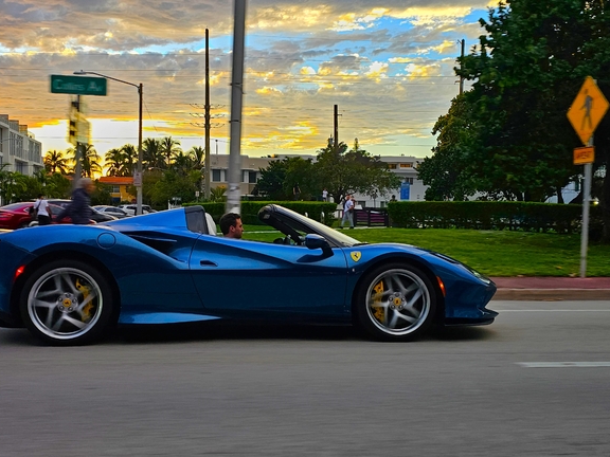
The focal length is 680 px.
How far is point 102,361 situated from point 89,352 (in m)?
0.33

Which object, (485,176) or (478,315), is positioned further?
(485,176)

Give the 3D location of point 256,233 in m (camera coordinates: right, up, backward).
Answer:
(-1.60, -0.16, -22.47)

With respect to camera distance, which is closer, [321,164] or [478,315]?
[478,315]

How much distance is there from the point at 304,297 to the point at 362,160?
5791 centimetres

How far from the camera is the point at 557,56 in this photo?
1804cm

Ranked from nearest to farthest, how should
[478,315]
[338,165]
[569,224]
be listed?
1. [478,315]
2. [569,224]
3. [338,165]

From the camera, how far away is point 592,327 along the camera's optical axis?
23.2ft

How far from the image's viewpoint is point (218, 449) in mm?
3304

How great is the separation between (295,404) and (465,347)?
7.42 ft

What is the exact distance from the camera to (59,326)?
18.3ft

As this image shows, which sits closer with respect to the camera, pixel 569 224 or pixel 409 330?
pixel 409 330

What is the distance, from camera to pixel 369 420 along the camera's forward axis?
12.4 ft

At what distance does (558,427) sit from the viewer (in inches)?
146

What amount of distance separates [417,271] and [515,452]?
103 inches

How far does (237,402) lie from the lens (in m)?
4.11

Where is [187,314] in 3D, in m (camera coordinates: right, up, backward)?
(-0.97, -0.72, -5.60)

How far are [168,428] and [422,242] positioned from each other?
1553cm

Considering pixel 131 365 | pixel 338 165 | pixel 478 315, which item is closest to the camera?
pixel 131 365

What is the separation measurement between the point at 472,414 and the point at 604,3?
1697 cm

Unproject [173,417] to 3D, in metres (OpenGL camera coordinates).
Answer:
(-0.74, -1.06, -3.79)

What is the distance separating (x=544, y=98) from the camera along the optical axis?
17459 mm

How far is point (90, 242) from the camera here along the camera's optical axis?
5.50 metres
